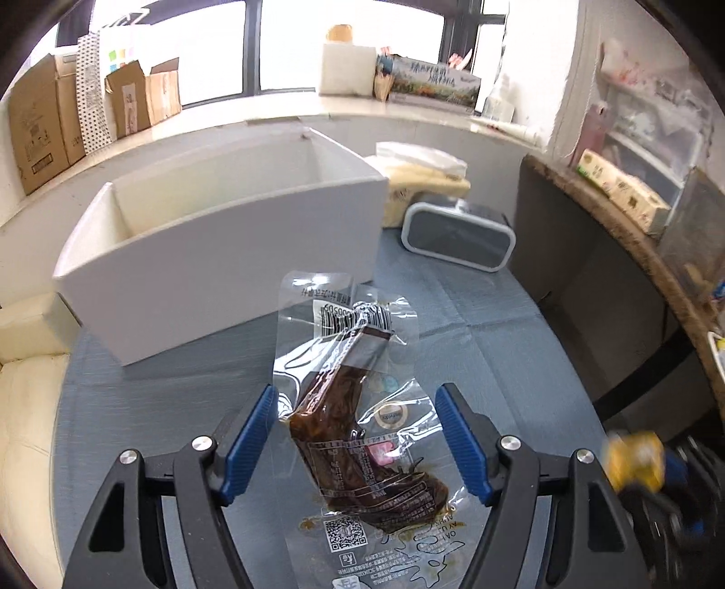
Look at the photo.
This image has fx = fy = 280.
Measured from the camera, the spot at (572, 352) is 96.3 cm away.
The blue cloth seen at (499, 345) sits 25.8 cm from the camera.
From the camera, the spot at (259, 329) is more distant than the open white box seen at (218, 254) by 6.3 cm.
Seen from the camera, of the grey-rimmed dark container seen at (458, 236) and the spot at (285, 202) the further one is the grey-rimmed dark container seen at (458, 236).
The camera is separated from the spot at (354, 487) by 9.9 cm.
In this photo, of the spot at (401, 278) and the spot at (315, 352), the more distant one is the spot at (401, 278).
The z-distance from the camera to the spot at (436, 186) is 33.0 cm.
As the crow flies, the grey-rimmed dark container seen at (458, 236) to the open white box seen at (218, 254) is 26.0 cm.
